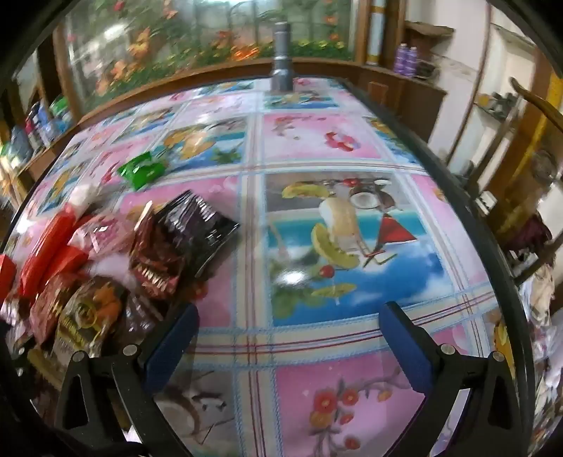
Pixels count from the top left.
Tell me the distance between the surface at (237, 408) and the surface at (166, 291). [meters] Roughly 0.075 meters.
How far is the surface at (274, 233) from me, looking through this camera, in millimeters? Roughly 147 millimeters.
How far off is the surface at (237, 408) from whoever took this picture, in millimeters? Roughly 85 millimeters.
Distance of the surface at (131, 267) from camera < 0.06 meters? No.
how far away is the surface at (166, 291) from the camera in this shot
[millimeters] Roughly 107 millimeters.
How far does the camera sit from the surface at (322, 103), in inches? Roughly 11.8 inches.
